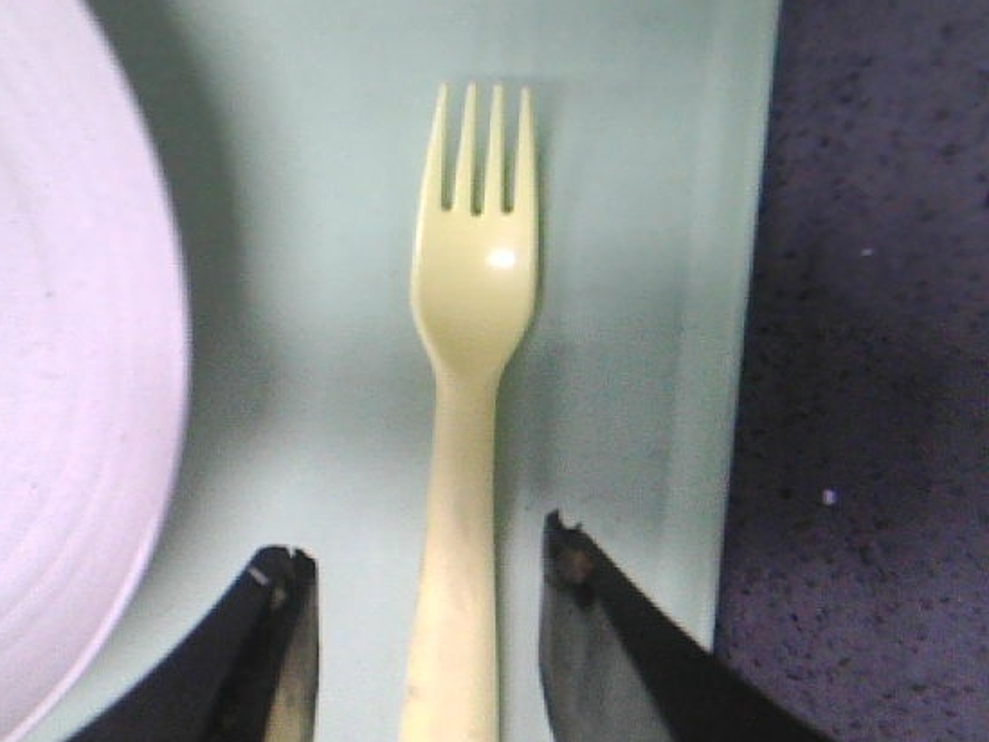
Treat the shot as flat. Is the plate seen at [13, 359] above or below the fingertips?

The plate seen at [13, 359] appears above the fingertips in the shot.

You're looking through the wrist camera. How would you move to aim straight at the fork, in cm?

The move is 1.0 cm to the right and 2.7 cm up.

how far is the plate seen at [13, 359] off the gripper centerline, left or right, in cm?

Something like 9.0 cm to the left.

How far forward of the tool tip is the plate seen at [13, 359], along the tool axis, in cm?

The plate seen at [13, 359]: 8.6 cm.

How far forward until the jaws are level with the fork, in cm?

About 8.0 cm.

